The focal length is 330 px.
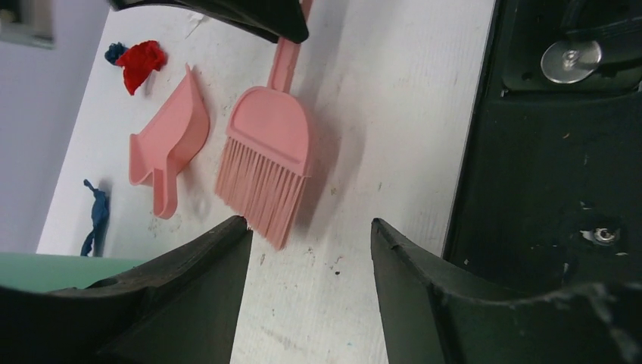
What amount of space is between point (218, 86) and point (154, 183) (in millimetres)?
137

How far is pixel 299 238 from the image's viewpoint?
0.951 feet

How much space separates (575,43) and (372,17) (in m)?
0.159

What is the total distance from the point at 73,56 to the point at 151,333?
0.759 metres

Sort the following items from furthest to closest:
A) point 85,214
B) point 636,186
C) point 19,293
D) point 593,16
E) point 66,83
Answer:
point 66,83
point 85,214
point 593,16
point 636,186
point 19,293

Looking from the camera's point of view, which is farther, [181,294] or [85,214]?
[85,214]

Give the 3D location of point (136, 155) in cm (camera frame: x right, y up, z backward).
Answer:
(-25.1, 4.2, -44.8)

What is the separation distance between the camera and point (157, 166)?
0.434 meters

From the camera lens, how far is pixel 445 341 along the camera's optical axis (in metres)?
0.057

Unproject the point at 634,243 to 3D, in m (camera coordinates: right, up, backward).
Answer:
(0.167, -0.030, -0.172)

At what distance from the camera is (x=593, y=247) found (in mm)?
180

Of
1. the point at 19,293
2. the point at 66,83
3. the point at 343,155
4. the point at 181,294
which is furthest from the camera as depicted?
the point at 66,83

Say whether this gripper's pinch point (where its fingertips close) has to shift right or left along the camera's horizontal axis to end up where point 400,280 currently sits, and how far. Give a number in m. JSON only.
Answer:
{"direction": "right", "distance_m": 0.027}

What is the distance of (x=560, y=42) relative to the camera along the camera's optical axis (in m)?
0.206

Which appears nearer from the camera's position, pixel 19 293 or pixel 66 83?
pixel 19 293

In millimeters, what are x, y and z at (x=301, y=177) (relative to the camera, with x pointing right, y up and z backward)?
(-13, 6, -236)

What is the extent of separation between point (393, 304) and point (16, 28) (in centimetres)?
20.0

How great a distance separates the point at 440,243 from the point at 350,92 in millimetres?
149

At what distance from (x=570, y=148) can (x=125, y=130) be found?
55.3cm

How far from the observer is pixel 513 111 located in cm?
21.6

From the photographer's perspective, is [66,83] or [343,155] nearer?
[343,155]

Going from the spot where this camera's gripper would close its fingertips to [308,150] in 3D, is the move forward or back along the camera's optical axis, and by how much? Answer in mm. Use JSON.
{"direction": "forward", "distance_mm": 81}

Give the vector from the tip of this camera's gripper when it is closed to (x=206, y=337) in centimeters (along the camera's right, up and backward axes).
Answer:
(-2.8, -2.7, 5.4)

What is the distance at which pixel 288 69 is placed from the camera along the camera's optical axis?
0.844ft

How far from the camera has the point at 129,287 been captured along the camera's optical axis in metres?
0.068

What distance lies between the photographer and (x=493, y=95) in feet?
0.739

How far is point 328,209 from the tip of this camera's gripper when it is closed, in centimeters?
13.1
